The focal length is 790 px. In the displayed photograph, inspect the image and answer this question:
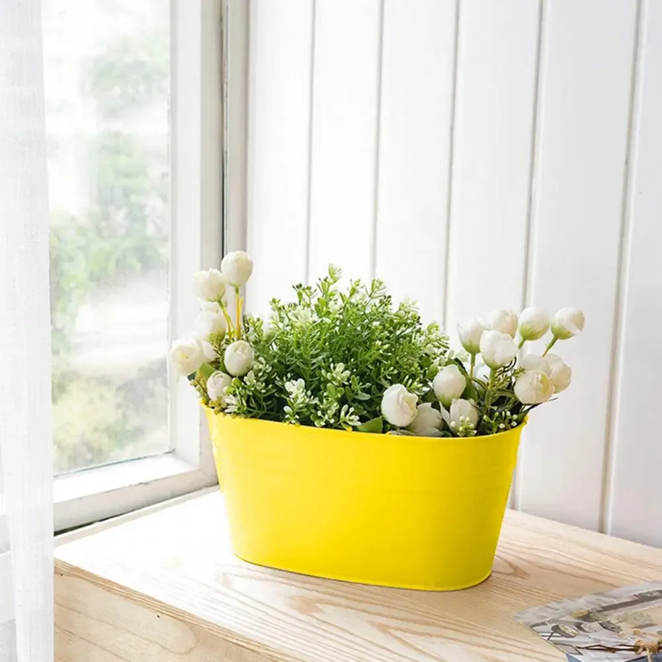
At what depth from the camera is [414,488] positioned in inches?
32.6

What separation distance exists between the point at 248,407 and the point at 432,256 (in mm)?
425

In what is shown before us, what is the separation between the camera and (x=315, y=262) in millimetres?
1285

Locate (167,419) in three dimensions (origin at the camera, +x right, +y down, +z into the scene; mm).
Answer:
(-278, 151, 1345)

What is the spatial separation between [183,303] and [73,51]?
413mm

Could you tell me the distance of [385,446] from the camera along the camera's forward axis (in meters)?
0.82

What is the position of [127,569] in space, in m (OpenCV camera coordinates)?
(-0.23, 0.27, 0.91)

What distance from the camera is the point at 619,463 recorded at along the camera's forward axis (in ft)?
3.41

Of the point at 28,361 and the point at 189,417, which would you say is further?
the point at 189,417

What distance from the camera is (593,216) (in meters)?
1.03

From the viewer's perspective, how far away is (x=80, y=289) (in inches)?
46.9

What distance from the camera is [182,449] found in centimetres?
134

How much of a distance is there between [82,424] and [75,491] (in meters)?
0.12

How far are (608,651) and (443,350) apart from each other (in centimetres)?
35

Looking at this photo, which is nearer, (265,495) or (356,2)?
(265,495)

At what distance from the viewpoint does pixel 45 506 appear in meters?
0.86

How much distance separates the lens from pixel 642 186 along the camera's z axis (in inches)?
39.0

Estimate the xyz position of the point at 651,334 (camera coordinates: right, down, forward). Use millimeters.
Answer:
(402, 4, 995)

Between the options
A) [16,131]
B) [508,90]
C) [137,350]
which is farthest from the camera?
[137,350]

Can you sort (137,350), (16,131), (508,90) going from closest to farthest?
(16,131) → (508,90) → (137,350)

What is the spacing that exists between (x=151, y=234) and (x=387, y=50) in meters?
0.47

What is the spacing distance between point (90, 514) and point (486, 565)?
1.90 ft
